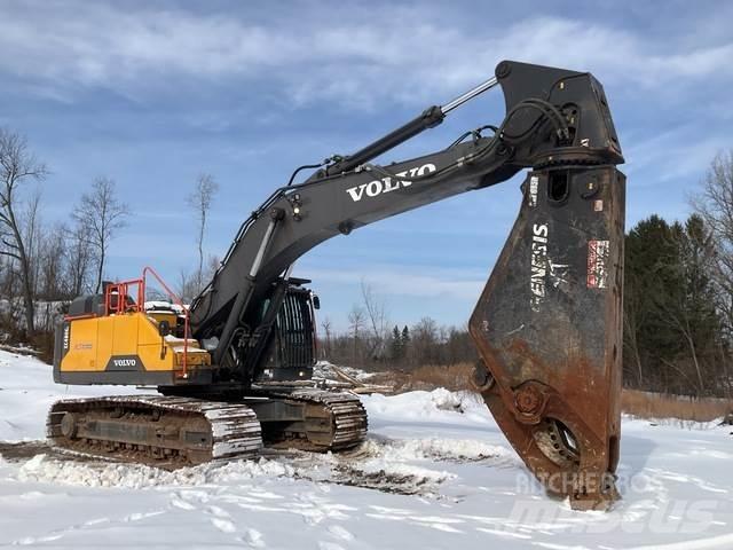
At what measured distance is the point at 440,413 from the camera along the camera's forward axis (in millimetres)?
16188

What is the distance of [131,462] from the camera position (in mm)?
9281

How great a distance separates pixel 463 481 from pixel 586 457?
2052 millimetres

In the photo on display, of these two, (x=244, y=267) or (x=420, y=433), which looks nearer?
(x=244, y=267)

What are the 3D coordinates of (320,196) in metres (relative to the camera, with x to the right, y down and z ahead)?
(-0.56, -0.95, 8.62)

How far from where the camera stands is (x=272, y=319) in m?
9.79

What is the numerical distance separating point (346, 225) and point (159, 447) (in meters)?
3.78

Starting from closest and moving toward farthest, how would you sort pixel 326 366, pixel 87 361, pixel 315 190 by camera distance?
pixel 315 190, pixel 87 361, pixel 326 366

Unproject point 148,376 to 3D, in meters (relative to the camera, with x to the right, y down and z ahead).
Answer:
(-2.85, 1.32, 9.33)

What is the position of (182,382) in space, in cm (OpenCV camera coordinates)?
(-236, 137, 916)

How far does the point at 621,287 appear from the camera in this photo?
613 cm

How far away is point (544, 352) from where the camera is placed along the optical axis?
6047mm

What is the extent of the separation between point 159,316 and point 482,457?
186 inches

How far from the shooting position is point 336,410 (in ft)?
32.7

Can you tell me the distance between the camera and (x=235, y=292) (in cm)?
948

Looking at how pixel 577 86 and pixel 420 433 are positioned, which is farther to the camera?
pixel 420 433

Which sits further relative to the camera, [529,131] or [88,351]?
[88,351]

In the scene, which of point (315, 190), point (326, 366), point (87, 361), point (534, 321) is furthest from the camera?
point (326, 366)

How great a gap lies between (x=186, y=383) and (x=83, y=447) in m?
2.44

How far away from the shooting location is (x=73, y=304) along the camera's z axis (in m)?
10.9

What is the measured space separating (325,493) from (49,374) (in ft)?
62.7

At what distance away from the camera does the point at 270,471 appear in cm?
811

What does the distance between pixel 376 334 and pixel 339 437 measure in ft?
162
